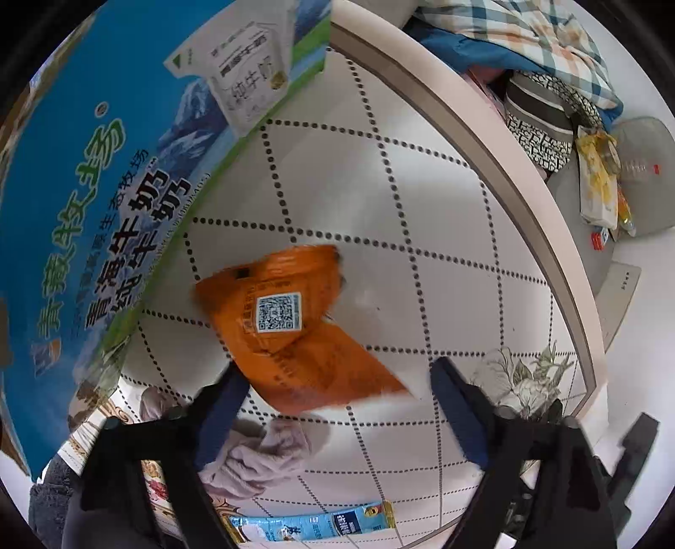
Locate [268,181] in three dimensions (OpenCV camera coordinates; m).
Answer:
(-0.036, -0.054, 0.121)

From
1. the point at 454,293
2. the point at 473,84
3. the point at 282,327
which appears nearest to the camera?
the point at 282,327

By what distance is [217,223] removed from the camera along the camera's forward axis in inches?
4.82

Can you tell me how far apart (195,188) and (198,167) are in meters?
0.01

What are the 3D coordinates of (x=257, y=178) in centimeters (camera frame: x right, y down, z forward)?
(-4.2, -5.6, 12.0)

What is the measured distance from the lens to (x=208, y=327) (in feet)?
0.44

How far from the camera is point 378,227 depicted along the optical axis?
131 mm

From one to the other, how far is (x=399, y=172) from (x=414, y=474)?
0.23m

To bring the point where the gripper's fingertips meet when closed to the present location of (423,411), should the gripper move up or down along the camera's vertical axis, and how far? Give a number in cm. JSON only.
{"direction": "down", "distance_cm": 5.1}

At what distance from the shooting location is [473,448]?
6.5cm

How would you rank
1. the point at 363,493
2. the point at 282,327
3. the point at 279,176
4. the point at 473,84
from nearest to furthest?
the point at 282,327 < the point at 279,176 < the point at 363,493 < the point at 473,84

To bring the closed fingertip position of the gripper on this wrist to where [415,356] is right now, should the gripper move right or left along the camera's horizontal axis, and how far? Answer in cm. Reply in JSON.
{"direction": "right", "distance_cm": 4.6}

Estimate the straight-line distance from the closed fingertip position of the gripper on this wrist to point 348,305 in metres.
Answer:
0.03

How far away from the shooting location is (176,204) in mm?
84

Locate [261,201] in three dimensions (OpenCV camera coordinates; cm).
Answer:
(-3.9, -4.4, 12.3)

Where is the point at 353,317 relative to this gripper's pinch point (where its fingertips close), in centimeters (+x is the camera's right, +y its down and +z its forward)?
(0.8, -1.8, 0.9)

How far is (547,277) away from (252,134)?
0.22 meters

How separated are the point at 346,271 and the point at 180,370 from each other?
4.81 inches

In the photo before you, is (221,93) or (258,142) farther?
(258,142)

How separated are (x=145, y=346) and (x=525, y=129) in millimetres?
777

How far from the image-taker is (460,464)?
18.2 cm

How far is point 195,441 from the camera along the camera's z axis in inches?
2.26

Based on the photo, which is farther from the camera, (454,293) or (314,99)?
(454,293)

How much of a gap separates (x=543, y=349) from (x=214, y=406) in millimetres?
230

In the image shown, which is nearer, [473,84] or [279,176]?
[279,176]

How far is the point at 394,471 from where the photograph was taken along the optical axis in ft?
0.57

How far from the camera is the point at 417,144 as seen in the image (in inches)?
4.82
